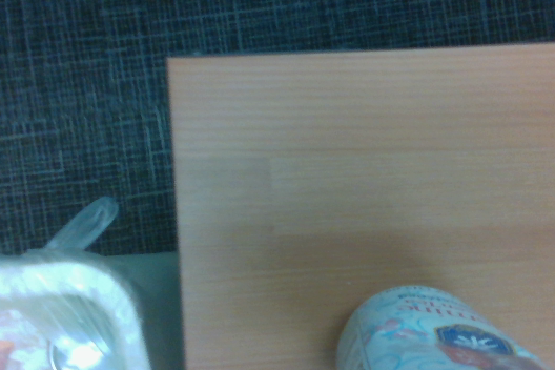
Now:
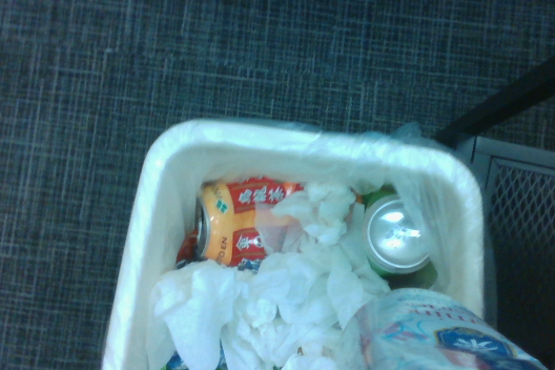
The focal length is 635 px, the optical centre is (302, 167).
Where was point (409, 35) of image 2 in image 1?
[195, 37]
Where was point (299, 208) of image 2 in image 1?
[6, 330]
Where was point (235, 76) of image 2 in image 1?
[12, 135]
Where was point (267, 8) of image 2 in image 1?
[27, 48]
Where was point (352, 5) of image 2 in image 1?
[122, 20]
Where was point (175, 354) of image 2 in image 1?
out of view
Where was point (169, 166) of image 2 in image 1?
out of view
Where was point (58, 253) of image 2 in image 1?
out of view
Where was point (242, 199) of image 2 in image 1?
out of view
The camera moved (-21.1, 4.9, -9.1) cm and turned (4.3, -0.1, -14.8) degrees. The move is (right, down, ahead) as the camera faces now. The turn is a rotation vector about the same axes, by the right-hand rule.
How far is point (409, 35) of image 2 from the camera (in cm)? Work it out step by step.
Same point in image 1: (195, 37)
Lens distortion: small
With the camera's turn undone = (195, 37) rotated by (-4.3, 0.1, 14.8) degrees = (228, 63)
Parallax in x = 228 - 409 = -181 px
Pixels from centre = 228 - 302 = -74 px
Depth = (focal length · move right - pixels from centre · move ahead) / parallax = (635 · (-21.1) - (-74) · (-9.1)) / (-181) = (-13398.5 - 673.4) / (-181) = -14071.9 / (-181) = 77.7 cm
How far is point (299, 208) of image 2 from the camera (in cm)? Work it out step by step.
Same point in image 1: (6, 330)
Lens distortion: small
With the camera's turn undone = (6, 330) rotated by (-4.3, 0.1, 14.8) degrees = (-36, 298)
Parallax in x = -36 - 299 = -335 px
Pixels from centre = -36 - 302 = -338 px
Depth = (focal length · move right - pixels from centre · move ahead) / parallax = (635 · (-21.1) - (-338) · (-9.1)) / (-335) = (-13398.5 - 3075.8) / (-335) = -16474.3 / (-335) = 49.2 cm
